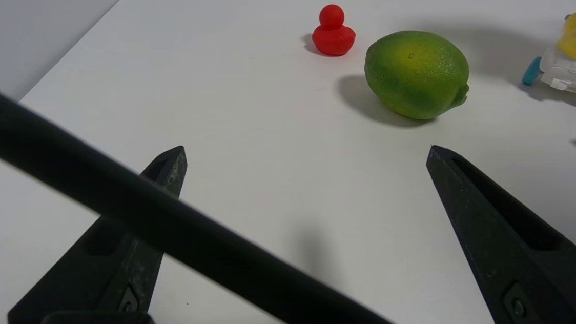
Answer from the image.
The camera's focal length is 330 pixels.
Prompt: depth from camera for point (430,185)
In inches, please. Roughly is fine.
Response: Approx. 9in.

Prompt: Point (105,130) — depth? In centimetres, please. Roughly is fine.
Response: Approx. 26cm.

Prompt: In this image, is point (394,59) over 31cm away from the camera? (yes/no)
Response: No.

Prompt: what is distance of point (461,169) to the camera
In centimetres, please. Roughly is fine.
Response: Approx. 10cm.

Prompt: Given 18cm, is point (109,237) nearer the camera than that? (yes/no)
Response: Yes.

